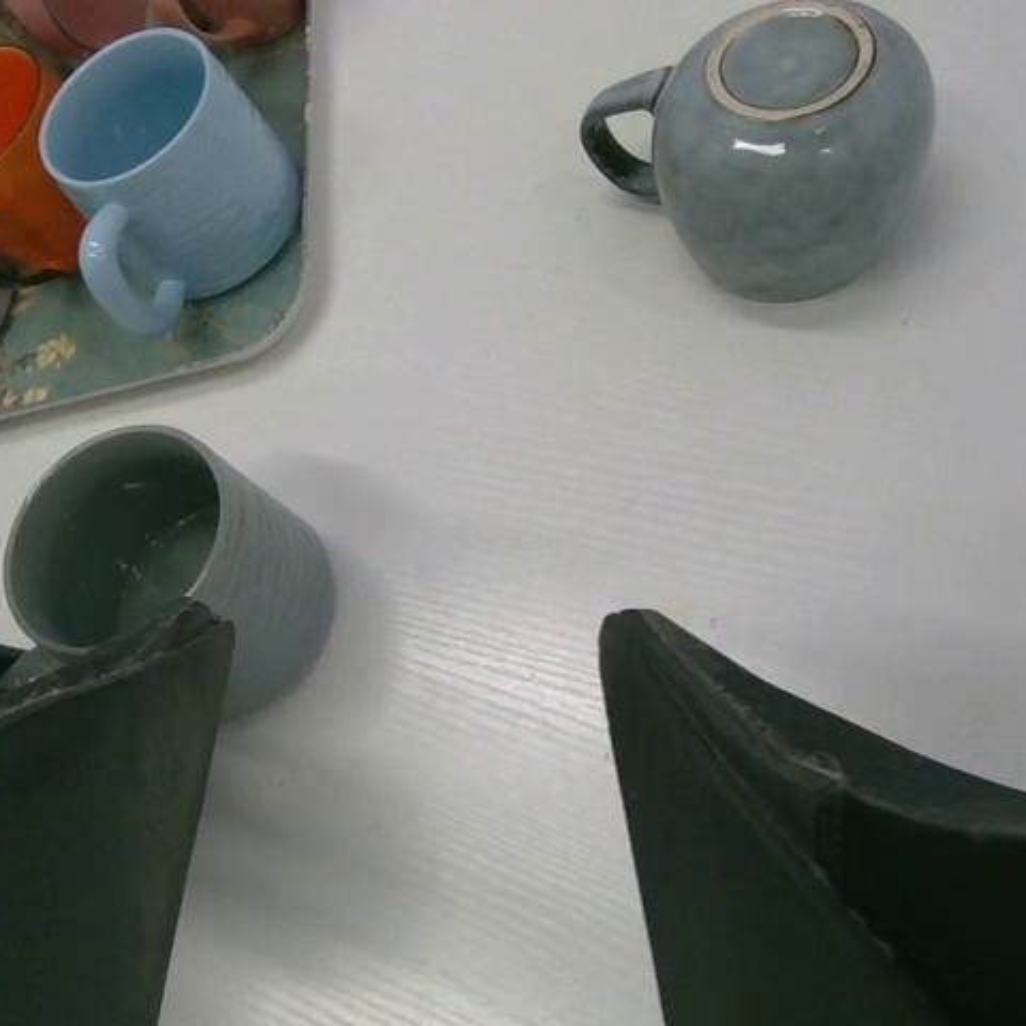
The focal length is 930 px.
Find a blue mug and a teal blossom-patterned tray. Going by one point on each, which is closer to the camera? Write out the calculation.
Blue mug: at (187, 129), depth: about 39.3 cm
Teal blossom-patterned tray: at (60, 358), depth: about 49.0 cm
Comparison: 39.3 < 49.0
Closer: blue mug
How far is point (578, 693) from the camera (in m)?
0.339
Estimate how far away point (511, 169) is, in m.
0.441
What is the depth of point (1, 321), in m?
0.505
